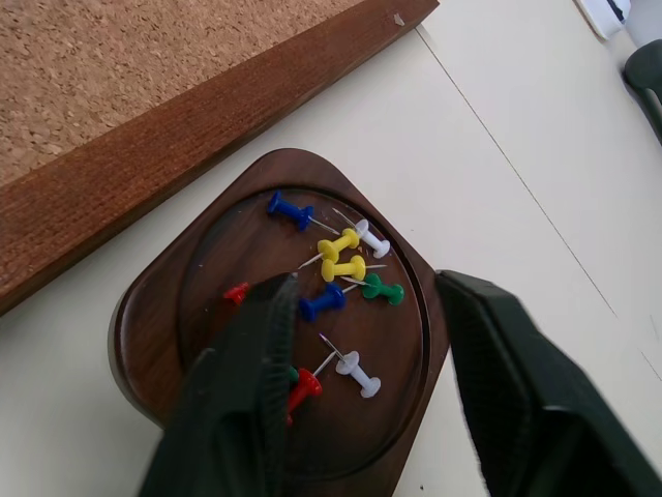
- the dark brown tray @ (155, 312) range from camera: 98 mm
- the surface at (309, 363) range from camera: 126 mm
- the surface at (50, 103) range from camera: 96 mm
- the surface at (80, 64) range from camera: 103 mm
- the surface at (400, 480) range from camera: 142 mm
- the surface at (281, 247) range from camera: 129 mm
